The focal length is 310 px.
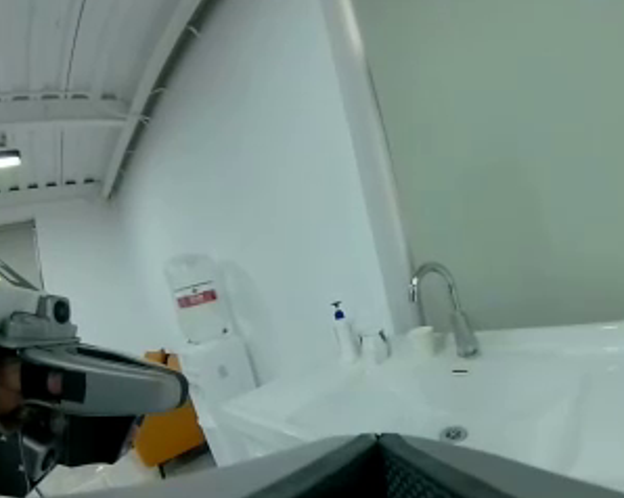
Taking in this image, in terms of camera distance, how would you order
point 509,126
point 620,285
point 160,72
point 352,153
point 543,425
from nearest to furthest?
point 543,425, point 620,285, point 509,126, point 352,153, point 160,72

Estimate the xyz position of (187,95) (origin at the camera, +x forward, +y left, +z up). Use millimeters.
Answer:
(1970, 821, 984)

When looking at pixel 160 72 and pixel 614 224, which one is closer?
pixel 614 224

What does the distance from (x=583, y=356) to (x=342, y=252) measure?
78.2 centimetres

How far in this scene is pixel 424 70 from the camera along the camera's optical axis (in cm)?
94.0

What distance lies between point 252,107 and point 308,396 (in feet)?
4.04

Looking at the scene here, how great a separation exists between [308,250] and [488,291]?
2.174 ft

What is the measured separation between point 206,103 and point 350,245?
1.32 metres

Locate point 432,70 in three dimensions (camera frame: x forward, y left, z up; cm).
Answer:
(91.8, -36.5, 59.5)

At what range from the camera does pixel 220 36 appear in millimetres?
1617

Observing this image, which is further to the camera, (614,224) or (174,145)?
(174,145)

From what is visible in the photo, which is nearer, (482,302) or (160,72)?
(482,302)

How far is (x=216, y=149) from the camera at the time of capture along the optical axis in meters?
1.70

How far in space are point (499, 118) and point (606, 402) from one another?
0.78 m

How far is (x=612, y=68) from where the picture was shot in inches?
20.81

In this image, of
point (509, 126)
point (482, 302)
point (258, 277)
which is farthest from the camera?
point (258, 277)

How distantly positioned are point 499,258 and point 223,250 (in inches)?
54.57

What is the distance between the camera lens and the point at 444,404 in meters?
0.67

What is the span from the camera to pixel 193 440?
1933mm

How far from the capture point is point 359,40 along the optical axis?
43.79 inches

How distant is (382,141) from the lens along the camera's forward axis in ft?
3.53

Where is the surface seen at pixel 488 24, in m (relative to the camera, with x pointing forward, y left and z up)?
(0.759, -0.490, 0.702)

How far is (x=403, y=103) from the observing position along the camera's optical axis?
1.01 meters
